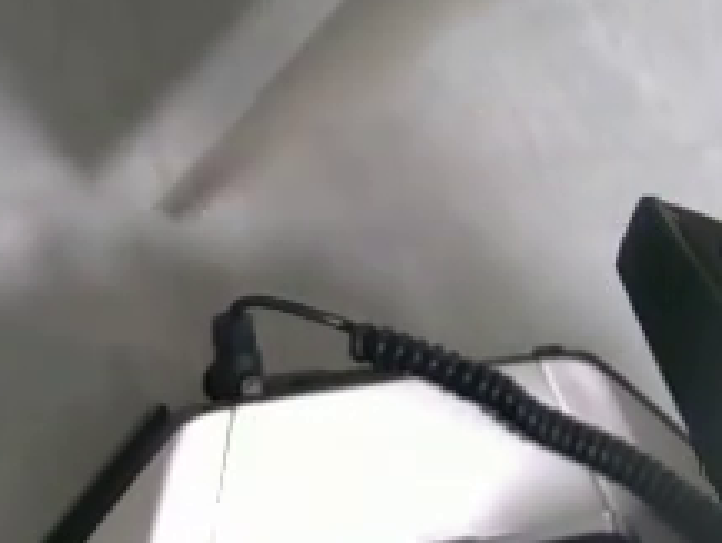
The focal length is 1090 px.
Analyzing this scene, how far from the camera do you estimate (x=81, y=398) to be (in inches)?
29.92

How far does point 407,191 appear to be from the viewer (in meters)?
0.876

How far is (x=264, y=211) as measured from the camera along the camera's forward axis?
830 millimetres

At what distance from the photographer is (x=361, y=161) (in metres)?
0.865

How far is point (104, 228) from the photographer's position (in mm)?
783

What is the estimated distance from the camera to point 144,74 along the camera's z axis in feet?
2.656

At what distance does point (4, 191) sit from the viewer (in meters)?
0.759

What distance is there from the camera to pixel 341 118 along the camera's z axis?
2.834 feet

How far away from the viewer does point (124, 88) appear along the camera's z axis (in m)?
0.802
